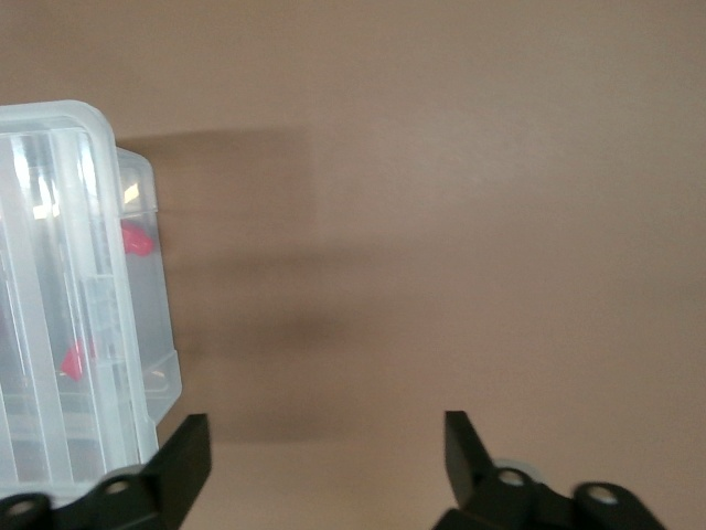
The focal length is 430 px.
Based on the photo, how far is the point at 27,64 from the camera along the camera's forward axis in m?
0.54

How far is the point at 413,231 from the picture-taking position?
20.70 inches

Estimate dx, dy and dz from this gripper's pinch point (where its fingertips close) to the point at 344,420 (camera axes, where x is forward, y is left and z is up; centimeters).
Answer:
(41.0, 0.4, -14.7)

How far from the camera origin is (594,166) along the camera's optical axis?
49.5 cm

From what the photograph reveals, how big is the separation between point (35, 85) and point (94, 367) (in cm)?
38.6

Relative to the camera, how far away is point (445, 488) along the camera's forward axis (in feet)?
1.90

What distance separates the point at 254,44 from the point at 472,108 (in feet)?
0.89

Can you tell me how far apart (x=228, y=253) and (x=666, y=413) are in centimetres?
59.2

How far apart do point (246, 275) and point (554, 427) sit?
44.5 cm

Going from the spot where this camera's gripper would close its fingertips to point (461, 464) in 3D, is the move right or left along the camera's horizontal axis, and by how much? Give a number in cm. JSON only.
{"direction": "right", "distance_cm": 4.2}

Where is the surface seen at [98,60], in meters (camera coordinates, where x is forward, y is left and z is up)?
(0.527, 0.321, 0.258)

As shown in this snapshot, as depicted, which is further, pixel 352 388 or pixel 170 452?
pixel 352 388

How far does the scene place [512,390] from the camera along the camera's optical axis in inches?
21.52

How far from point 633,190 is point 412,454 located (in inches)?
16.95

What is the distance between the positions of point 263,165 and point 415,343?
29.6 cm

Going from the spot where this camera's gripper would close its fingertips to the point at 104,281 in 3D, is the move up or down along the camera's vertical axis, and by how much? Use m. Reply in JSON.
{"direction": "up", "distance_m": 0.047}

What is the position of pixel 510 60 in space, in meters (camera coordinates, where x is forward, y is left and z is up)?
(0.486, -0.177, 0.237)

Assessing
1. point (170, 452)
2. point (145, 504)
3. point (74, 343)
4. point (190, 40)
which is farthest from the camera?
point (190, 40)

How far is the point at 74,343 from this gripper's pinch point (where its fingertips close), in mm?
365

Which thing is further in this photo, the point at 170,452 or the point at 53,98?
the point at 53,98

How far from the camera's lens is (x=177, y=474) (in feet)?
0.40

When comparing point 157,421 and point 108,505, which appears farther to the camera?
point 157,421

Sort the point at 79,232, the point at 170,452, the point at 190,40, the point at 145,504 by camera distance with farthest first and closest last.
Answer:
the point at 190,40 > the point at 79,232 > the point at 170,452 > the point at 145,504

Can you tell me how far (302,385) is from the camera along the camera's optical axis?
0.57m

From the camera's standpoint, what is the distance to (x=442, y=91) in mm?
497

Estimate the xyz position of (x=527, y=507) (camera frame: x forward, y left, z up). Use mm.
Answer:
(96, -39, -55)

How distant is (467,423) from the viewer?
136 millimetres
